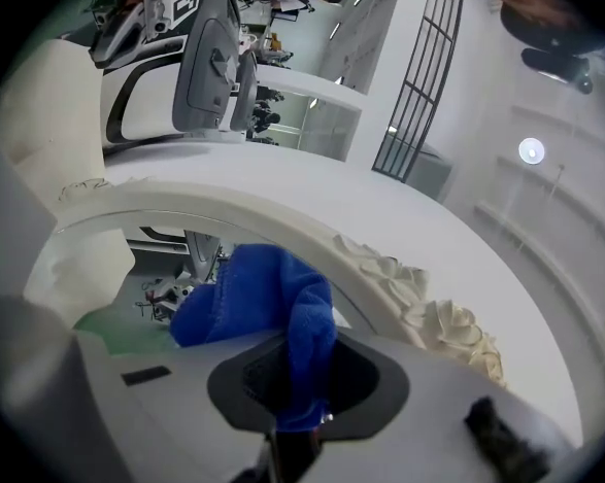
Can you measure the cloth at pixel [263, 296] to the spot at pixel [399, 175]? No need to be exact.

326 cm.

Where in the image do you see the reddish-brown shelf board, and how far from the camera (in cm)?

Not in frame.

